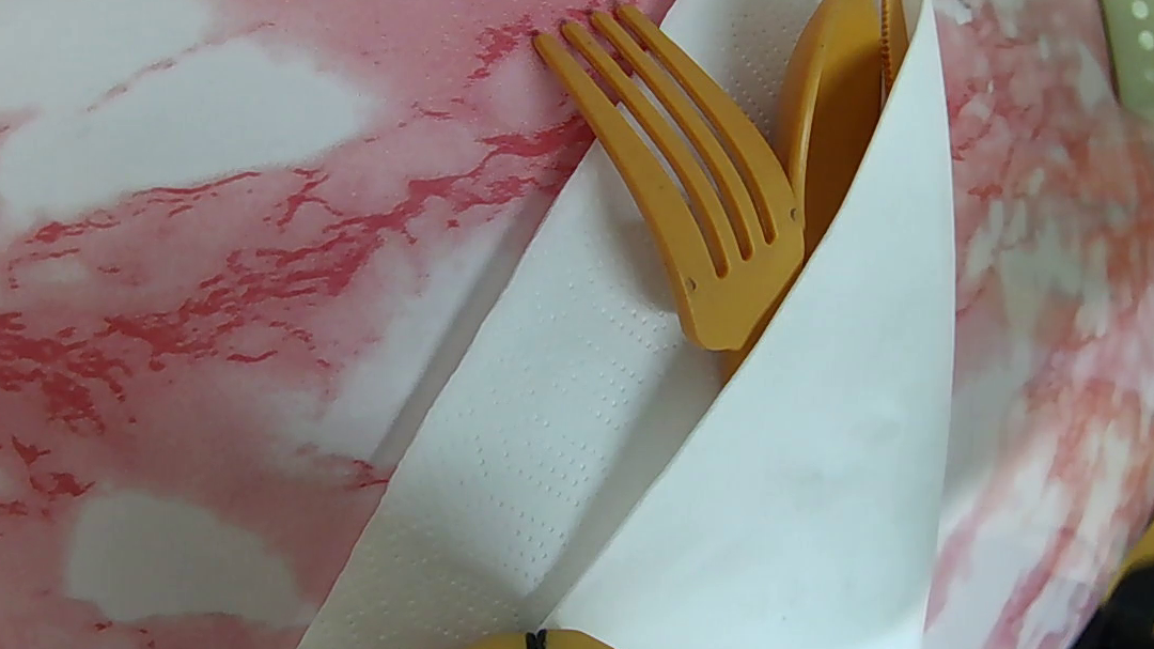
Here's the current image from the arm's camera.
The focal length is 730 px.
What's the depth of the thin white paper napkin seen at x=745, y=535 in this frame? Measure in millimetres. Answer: Estimated at 103 millimetres.
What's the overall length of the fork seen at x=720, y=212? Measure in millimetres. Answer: It comes to about 46 millimetres.
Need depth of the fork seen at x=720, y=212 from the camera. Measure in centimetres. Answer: It's 8.8 centimetres away.
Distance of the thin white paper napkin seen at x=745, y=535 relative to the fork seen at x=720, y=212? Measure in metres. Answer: Estimated: 0.050 metres.
